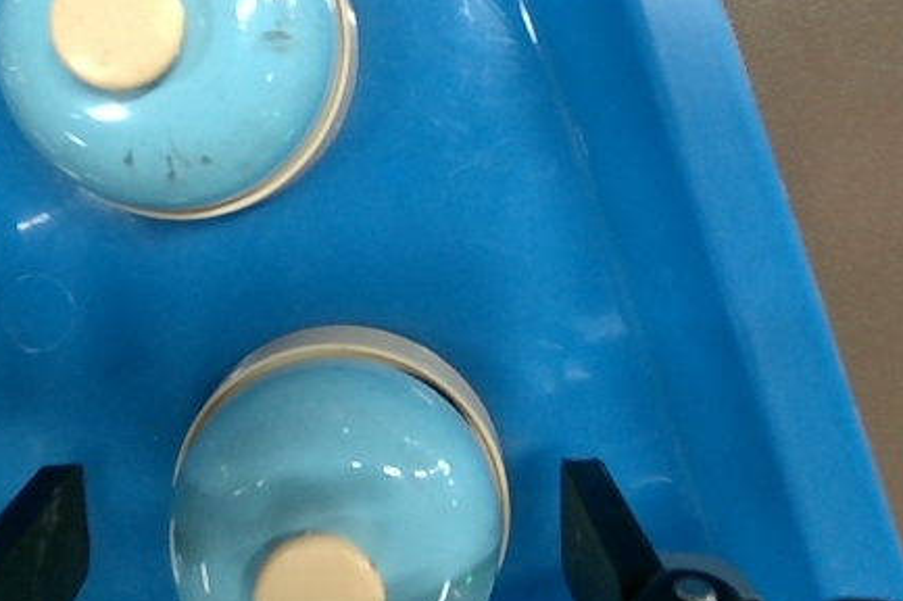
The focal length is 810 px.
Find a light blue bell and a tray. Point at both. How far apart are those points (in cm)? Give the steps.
Light blue bell: pixel (334, 516), depth: about 12.7 cm
Tray: pixel (705, 97), depth: about 12.8 cm
Offset across the image: about 8.9 cm
Depth offset = 12.8 - 12.7 = 0.1 cm
Total distance = sqrt(offset across the image^2 + depth offset^2) = sqrt(8.9^2 + 0.1^2) = 8.9 cm
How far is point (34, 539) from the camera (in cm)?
12.6
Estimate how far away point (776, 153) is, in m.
0.158
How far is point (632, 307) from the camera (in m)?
0.158
